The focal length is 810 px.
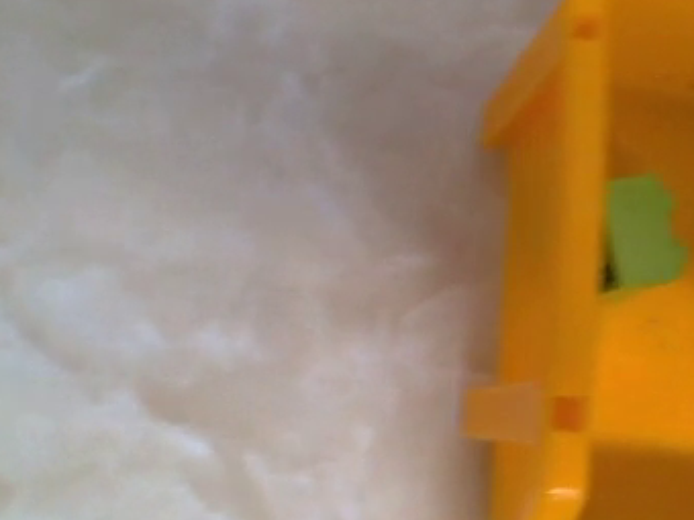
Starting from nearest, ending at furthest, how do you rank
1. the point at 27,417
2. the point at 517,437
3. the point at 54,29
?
the point at 517,437 < the point at 27,417 < the point at 54,29

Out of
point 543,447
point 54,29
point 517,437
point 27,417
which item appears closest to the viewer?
point 543,447

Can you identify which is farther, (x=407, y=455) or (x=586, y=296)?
(x=407, y=455)

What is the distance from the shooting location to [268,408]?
0.236 m

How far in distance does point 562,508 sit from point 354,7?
6.83 inches

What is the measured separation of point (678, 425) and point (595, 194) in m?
0.107

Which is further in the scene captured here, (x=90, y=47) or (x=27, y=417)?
(x=90, y=47)

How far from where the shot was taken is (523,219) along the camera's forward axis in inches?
9.33

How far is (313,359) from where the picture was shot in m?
0.240

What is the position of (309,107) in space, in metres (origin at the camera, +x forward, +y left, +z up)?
(0.256, 0.012, 0.049)

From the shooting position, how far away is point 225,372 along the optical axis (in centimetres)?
23.7

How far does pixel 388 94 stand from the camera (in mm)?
260

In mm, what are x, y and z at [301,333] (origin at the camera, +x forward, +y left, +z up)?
(242, 13, -22)

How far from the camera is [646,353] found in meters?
0.250

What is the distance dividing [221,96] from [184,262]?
54mm

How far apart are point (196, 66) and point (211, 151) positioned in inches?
1.14

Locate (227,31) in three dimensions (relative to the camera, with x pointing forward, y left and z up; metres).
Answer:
(0.258, 0.038, 0.074)

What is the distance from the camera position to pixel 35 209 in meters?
0.240

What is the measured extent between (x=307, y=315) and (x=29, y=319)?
0.080m

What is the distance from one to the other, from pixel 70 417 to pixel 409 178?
123 millimetres

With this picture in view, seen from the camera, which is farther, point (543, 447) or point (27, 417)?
point (27, 417)

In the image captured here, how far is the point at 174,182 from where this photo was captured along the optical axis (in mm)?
246

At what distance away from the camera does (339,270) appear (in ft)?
0.809
